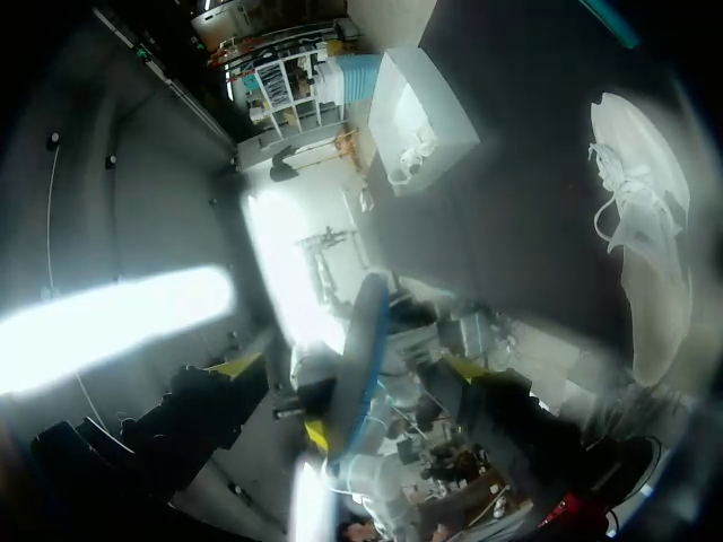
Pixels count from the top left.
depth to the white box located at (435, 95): 362 mm.
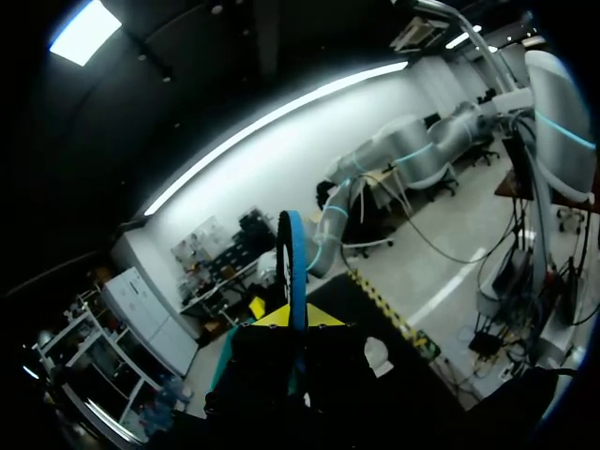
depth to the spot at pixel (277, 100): 2695 mm.
